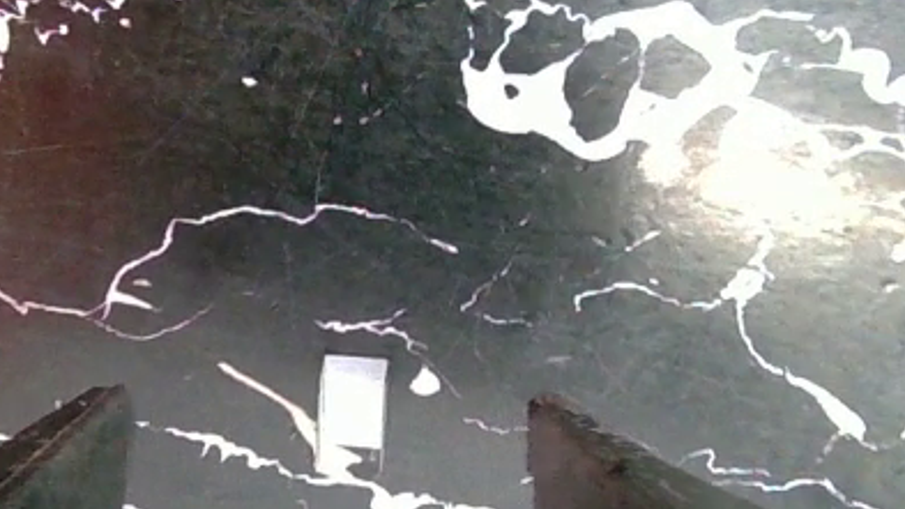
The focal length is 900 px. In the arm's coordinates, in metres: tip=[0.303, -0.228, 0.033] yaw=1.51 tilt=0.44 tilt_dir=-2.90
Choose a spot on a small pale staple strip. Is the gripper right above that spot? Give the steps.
Small pale staple strip: at (351, 411)
Where the gripper would land: (342, 348)
Offset right in the picture ≈ 0.002 m
Offset up in the picture ≈ -0.014 m
Picture right, in the arm's axes = (cos(yaw), sin(yaw)) = (cos(1.51), sin(1.51)) = (0.061, 0.998)
Picture up, in the arm's axes = (-sin(yaw), cos(yaw)) = (-0.998, 0.061)
Move = offset right × picture right + offset up × picture up = 0.002 × (0.061, 0.998) + (-0.014) × (-0.998, 0.061) = (0.014, 0.001) m
Target = tip + move = (0.303, -0.228) + (0.014, 0.001) = (0.317, -0.227) m
Length of the move = √(0.014² + 0.001²) = 0.014 m
Lined up (within 0.02 m)? 0.014 < 0.02, so yes
